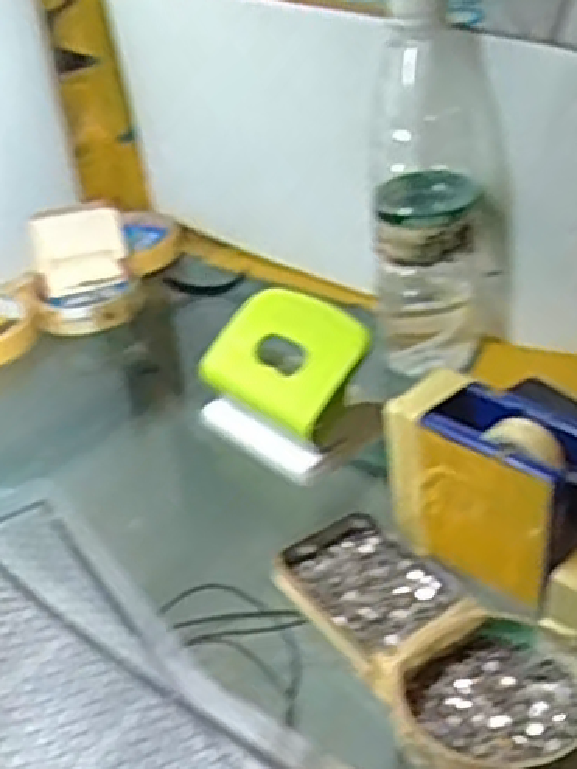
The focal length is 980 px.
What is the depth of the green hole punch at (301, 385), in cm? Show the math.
Edges: (292, 290), (292, 481)
Actual span ≈ 11.1 cm
Span in the image = 481 − 290 = 191 px
Depth = focal length × actual span ÷ span in the image = 980 × 11.1 ÷ 191 = 57.0 cm
